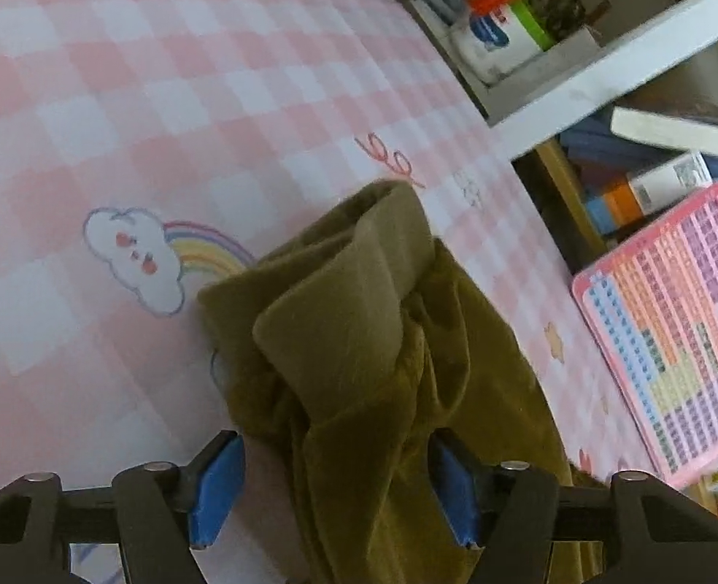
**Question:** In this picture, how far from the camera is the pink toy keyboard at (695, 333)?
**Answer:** The camera is 520 mm from the pink toy keyboard at (695, 333).

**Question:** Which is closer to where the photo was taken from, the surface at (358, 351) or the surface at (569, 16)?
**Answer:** The surface at (358, 351) is closest.

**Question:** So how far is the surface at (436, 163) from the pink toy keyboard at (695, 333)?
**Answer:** Straight line: 367 mm.

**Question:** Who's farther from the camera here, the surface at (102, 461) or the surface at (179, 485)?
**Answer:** The surface at (102, 461) is further.

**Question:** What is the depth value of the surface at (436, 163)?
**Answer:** Depth: 392 mm.

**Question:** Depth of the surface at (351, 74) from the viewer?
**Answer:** Looks like 350 mm.

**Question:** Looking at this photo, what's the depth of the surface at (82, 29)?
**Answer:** The camera is 186 mm from the surface at (82, 29).

